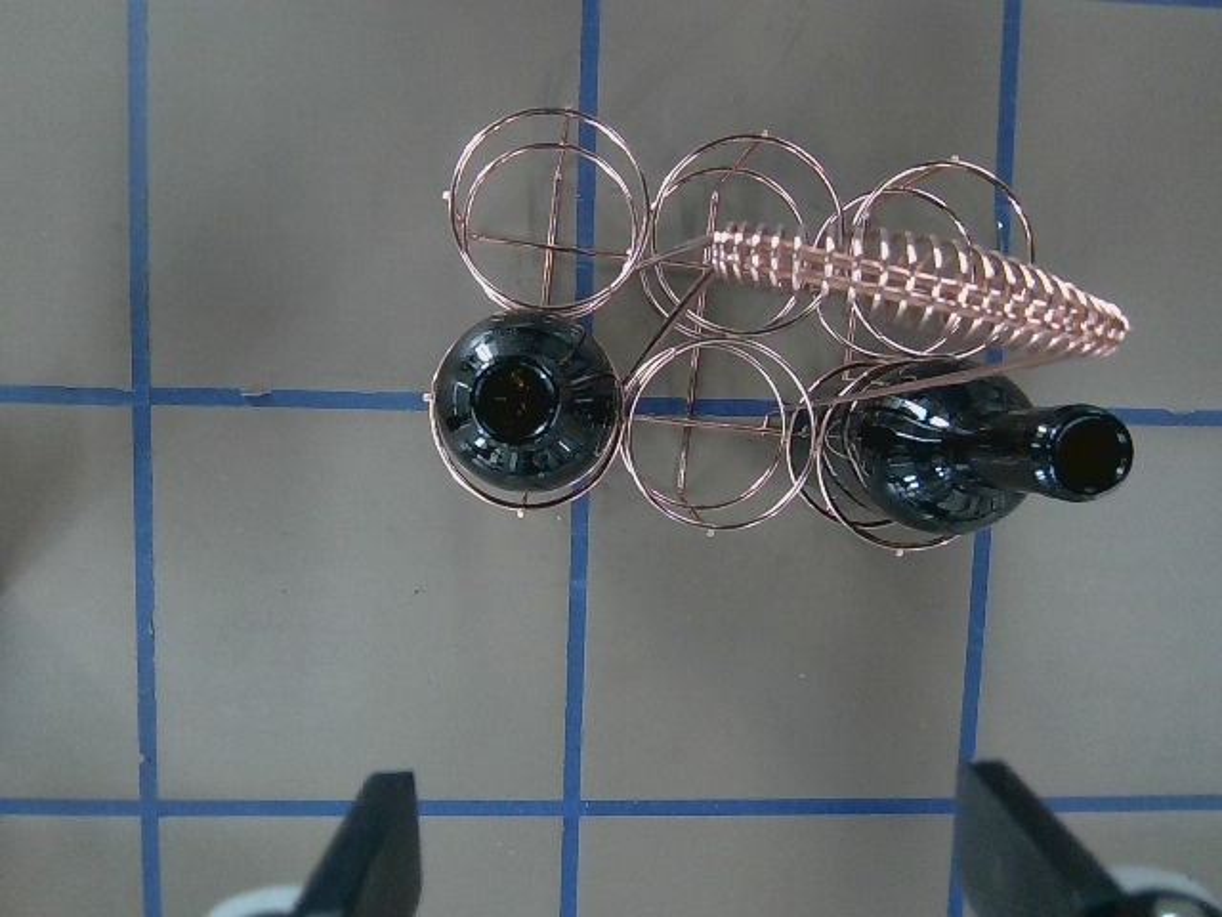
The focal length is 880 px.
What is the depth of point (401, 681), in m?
0.514
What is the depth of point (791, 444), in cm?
50.9
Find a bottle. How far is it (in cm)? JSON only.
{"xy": [527, 400], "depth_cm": 24.6}
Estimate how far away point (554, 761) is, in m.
0.524
